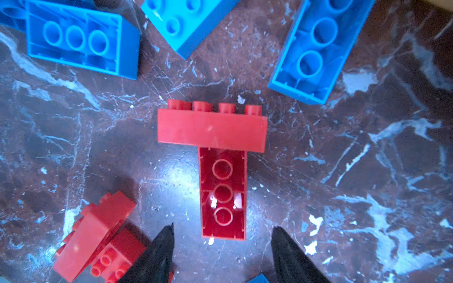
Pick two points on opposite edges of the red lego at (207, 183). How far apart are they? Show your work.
True size ≈ 8.3 cm
Edge pixels: (204, 236), (213, 112)
Size in the image = √((213 - 204)² + (236 - 112)²) = 124 px
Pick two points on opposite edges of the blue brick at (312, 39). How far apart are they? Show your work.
True size ≈ 3.3 cm
Edge pixels: (290, 29), (347, 56)
Size in the image = √((347 - 290)² + (56 - 29)²) = 63 px
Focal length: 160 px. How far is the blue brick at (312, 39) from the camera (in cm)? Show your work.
Distance from the camera = focal length × true size / size in the image = 160 × 3.3 / 63 = 8.4 cm
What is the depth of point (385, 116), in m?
0.108
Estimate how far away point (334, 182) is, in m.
0.120
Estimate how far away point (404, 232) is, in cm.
12.0
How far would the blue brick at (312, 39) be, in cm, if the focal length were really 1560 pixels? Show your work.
Distance from the camera = focal length × true size / size in the image = 1560 × 3.3 / 63 = 81.7 cm
